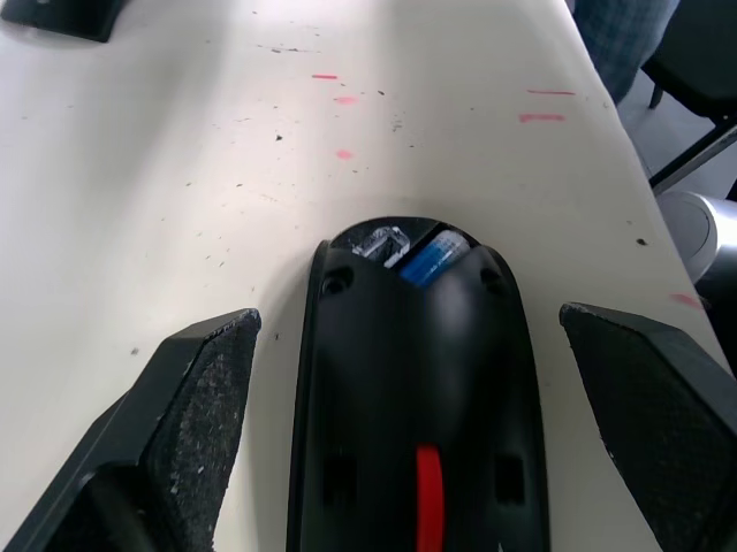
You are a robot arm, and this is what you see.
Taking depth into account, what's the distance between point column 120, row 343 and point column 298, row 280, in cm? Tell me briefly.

distance from point column 120, row 343 to point column 298, row 280 is roughly 5.6 centimeters

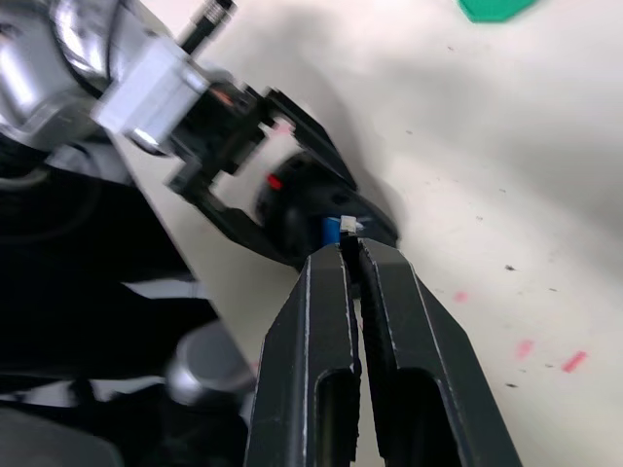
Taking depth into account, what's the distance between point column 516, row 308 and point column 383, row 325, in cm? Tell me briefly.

distance from point column 516, row 308 to point column 383, row 325 is roughly 14.1 centimeters

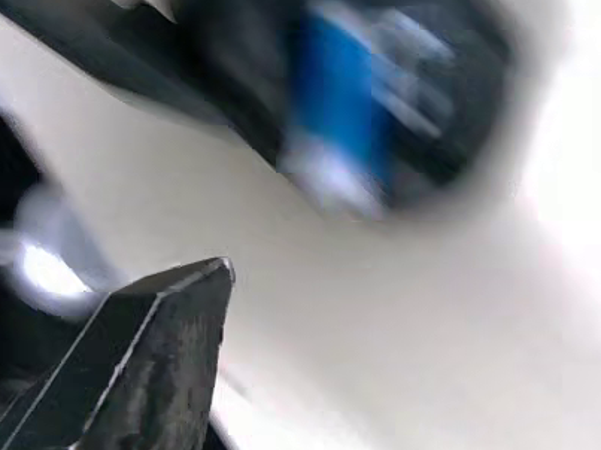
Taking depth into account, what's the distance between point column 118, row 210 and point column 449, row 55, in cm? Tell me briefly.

distance from point column 118, row 210 to point column 449, row 55 is roughly 11.6 centimeters

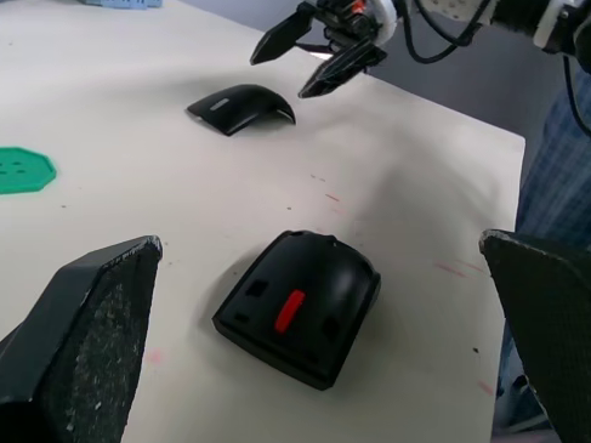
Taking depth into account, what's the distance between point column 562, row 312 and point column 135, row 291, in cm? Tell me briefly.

distance from point column 562, row 312 to point column 135, row 291 is roughly 7.2 centimeters

